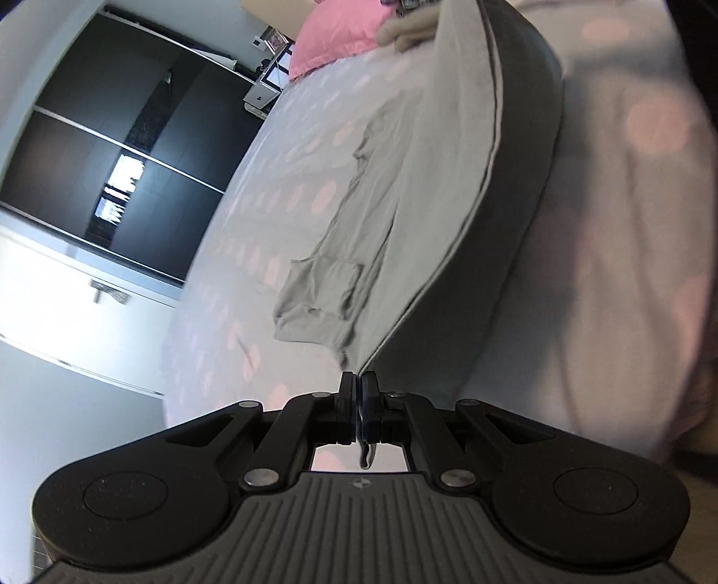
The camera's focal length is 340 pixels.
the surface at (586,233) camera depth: 214 millimetres
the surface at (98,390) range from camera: 1952 millimetres
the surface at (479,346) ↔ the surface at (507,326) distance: 27 millimetres
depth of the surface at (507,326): 248 millimetres
